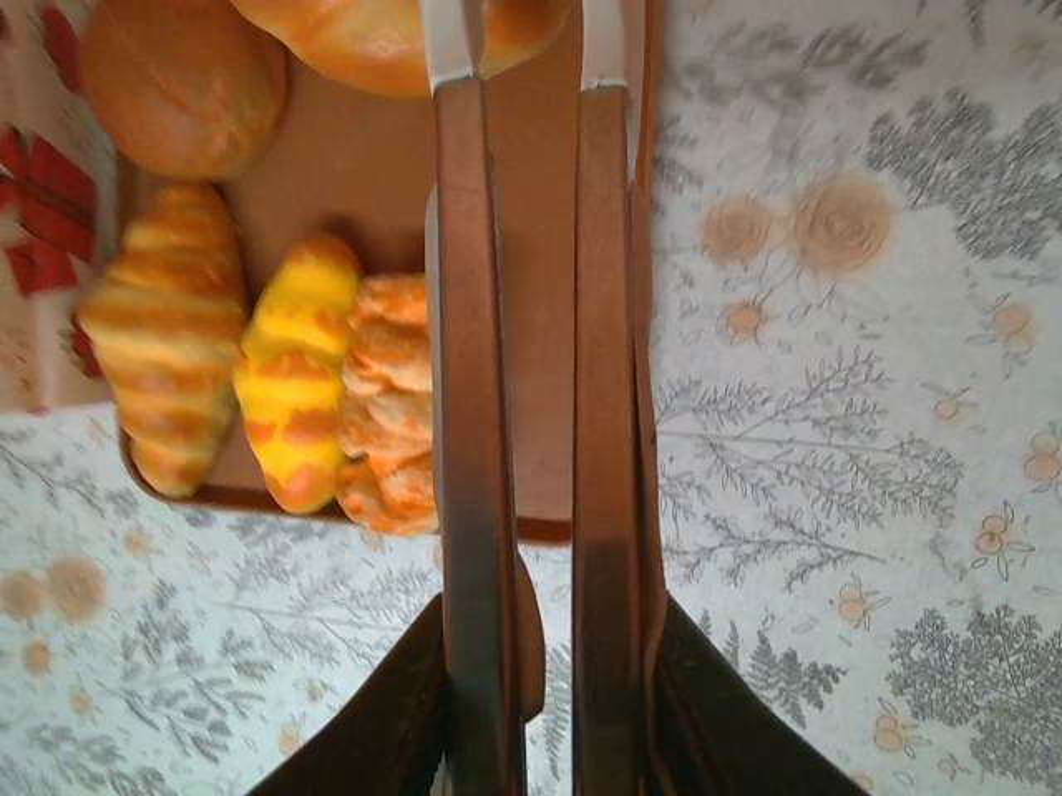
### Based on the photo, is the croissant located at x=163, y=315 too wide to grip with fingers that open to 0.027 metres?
Yes

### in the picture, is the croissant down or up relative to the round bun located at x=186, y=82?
Down

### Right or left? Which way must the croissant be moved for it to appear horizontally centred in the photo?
Right

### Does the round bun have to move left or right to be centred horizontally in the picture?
Right

